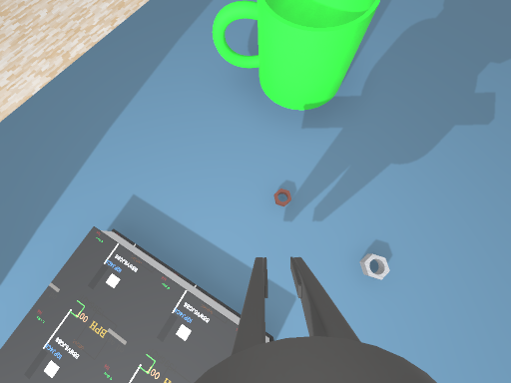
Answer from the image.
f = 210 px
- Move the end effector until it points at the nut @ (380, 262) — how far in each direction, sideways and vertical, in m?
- Right 0.079 metres; down 0.009 metres.
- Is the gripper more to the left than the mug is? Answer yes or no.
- Yes.
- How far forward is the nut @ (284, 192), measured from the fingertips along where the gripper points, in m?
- About 0.041 metres.
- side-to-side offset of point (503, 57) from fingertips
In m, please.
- Right 0.225 metres.
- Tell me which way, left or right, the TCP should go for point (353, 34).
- Right.
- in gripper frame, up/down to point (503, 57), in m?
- Up 0.169 metres.
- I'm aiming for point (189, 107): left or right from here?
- Left.
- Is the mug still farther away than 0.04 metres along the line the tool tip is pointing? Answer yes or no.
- No.
